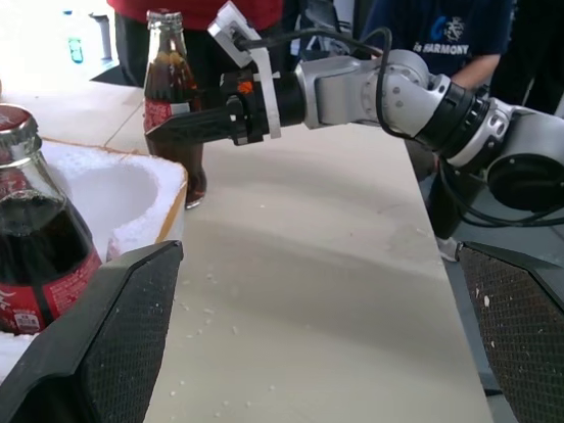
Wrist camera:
the point at <344, 265> depth (from camera): 38.3 cm
the point at <248, 296> vs the point at <243, 386> farther: the point at <248, 296>
distance camera to the point at <298, 278>: 36.2 cm
the point at <457, 141> distance from viewpoint: 35.0 cm
depth at the point at <433, 25>: 97.6 cm
the point at <498, 349> distance to camera: 8.3 cm
